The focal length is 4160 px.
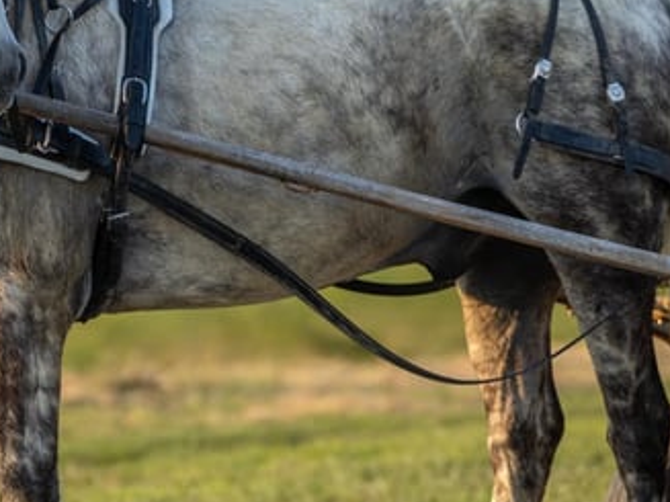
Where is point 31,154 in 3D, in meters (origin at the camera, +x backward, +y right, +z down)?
(-12.28, -0.90, -0.28)

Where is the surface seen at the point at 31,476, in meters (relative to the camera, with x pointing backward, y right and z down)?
(-12.51, -0.91, 0.68)

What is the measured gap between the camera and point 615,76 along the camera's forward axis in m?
13.7

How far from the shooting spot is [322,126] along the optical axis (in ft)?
43.6

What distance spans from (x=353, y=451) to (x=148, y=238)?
18.5 m

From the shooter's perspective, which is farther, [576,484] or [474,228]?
[576,484]

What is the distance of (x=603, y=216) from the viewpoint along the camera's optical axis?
13.6 meters

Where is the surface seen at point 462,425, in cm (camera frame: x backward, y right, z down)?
(-3492, 107, 146)

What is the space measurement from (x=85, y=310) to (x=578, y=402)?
2464 cm

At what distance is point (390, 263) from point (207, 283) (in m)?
1.03

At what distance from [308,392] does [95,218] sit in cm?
2806

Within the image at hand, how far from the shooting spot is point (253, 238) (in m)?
13.2

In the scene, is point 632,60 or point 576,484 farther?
point 576,484

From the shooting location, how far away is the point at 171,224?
13003 mm

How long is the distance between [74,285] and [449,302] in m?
47.4

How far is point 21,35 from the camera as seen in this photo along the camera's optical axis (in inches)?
489

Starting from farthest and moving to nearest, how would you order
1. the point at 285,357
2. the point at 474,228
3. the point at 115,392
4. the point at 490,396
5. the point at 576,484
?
the point at 285,357 → the point at 115,392 → the point at 576,484 → the point at 490,396 → the point at 474,228

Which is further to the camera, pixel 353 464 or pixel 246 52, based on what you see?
pixel 353 464

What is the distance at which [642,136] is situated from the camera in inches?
540

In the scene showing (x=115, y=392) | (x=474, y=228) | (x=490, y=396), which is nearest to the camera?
(x=474, y=228)

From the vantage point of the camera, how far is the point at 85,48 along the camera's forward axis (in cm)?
1280

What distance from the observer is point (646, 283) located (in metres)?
13.8

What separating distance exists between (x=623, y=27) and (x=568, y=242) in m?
1.62
